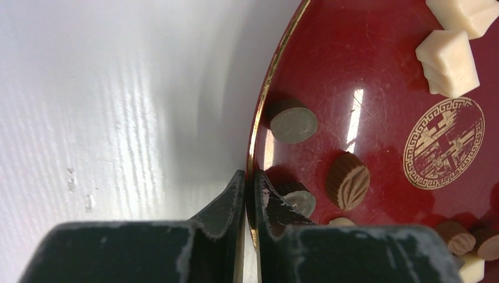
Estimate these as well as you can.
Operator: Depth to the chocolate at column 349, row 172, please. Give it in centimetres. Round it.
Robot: About 14 cm.
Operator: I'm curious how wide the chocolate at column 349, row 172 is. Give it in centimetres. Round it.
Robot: About 3 cm.
